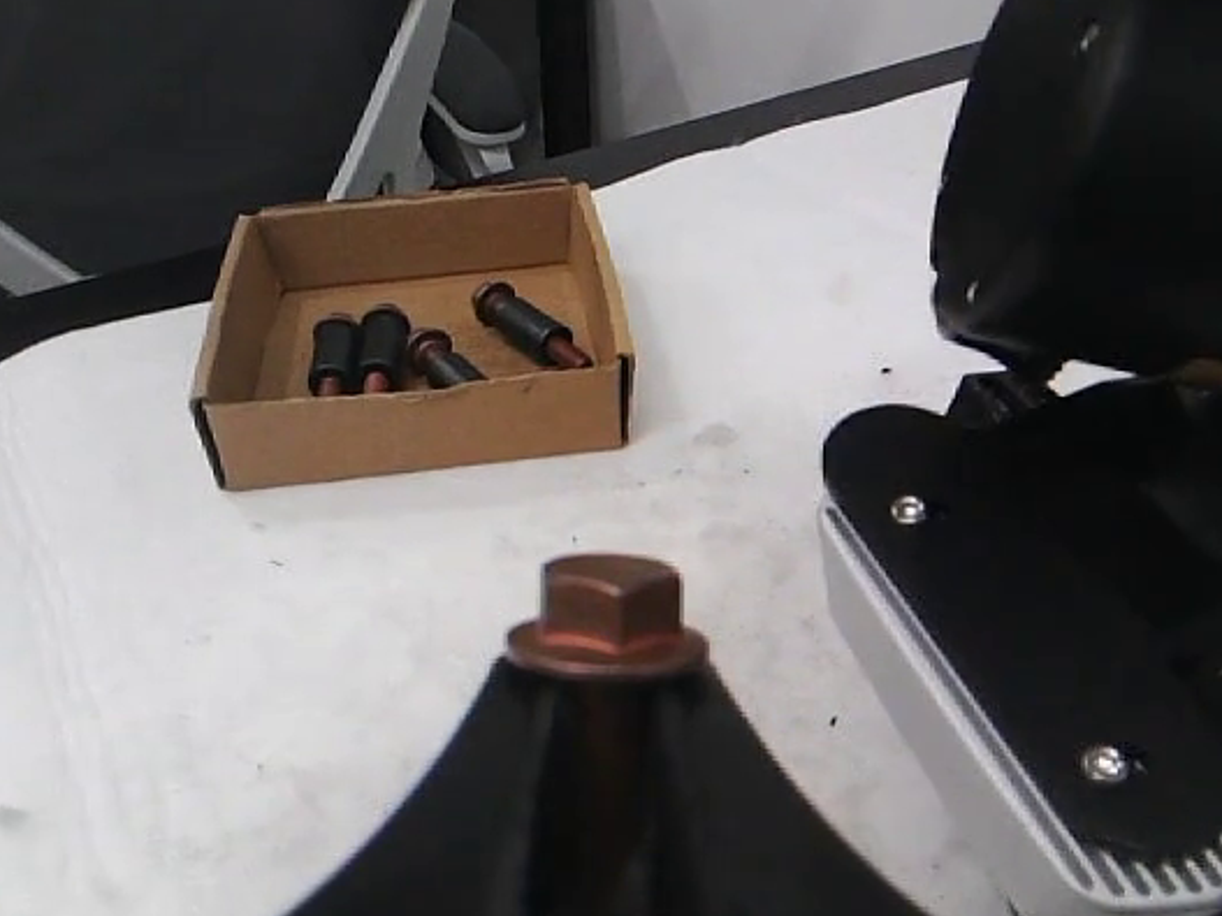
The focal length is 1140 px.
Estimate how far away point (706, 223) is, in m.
0.572
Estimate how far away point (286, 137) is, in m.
0.797
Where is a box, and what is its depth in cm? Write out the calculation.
Position in the image: (406, 423)
Endpoints: (199, 355), (623, 312)
Span in pixels = √((623 - 199)² + (355 - 312)²) = 426 px
Actual span ≈ 15.3 cm
Depth = focal length · actual span / span in pixels = 1140 · 15.3 / 426 = 40.9 cm
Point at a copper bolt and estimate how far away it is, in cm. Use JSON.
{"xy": [611, 613], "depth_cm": 10.9}
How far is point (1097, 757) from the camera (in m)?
0.147
